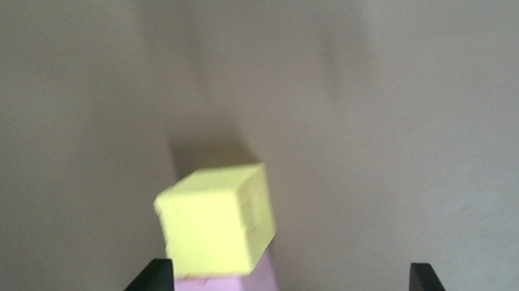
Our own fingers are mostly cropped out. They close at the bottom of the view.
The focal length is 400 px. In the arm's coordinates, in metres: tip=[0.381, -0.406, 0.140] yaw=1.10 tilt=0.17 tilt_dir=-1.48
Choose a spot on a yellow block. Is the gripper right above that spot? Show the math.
Yellow block: at (216, 219)
Spot straight below the gripper: (331, 179)
Gap right in the image ≈ -0.069 m
Gap up in the image ≈ -0.010 m
Image right, in the arm's axes = (cos(yaw), sin(yaw)) = (cos(1.10), sin(1.10)) = (0.454, 0.891)
Image up, in the arm's axes = (-sin(yaw), cos(yaw)) = (-0.891, 0.454)
Move = gap right × image right + gap up × image up = -0.069 × (0.454, 0.891) + (-0.010) × (-0.891, 0.454) = (-0.022, -0.066) m
Target = tip + move = (0.381, -0.406) + (-0.022, -0.066) = (0.359, -0.472) m
Distance to move = √((-0.022)² + (-0.066)²) = 0.070 m
Lined up (within 0.02 m)? 0.070 ≥ 0.02, so no
